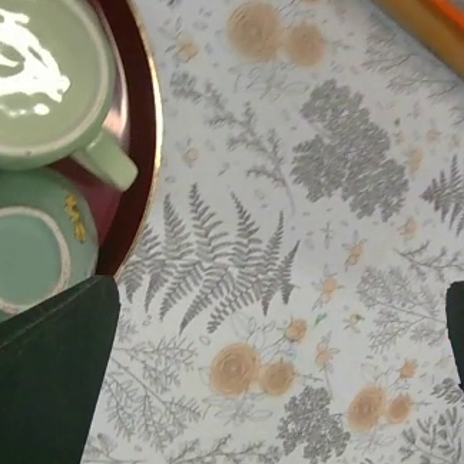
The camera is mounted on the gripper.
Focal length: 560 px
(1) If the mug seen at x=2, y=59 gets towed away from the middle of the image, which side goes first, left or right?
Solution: Left
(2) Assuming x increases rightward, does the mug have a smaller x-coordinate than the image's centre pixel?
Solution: Yes
